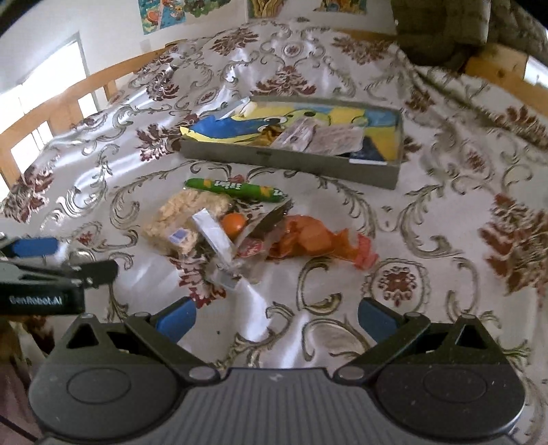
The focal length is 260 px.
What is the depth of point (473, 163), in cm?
31.3
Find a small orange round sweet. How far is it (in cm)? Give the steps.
Position in the image: (233, 222)
Endpoints: (225, 233), (241, 213)
Size in pixels = sqrt((241 - 225)^2 + (233 - 213)^2) = 26 px
Actual size ≈ 2.9 cm
Distance = focal length * actual size / size in pixels = 260 * 2.9 / 26 = 29.0 cm
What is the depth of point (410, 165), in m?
0.335
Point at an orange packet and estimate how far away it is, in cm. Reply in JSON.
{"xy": [318, 239], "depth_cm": 24.3}
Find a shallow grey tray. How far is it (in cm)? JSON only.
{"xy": [287, 161], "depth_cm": 33.5}
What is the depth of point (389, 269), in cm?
22.0
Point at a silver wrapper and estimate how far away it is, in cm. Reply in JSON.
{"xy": [214, 236], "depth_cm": 25.7}
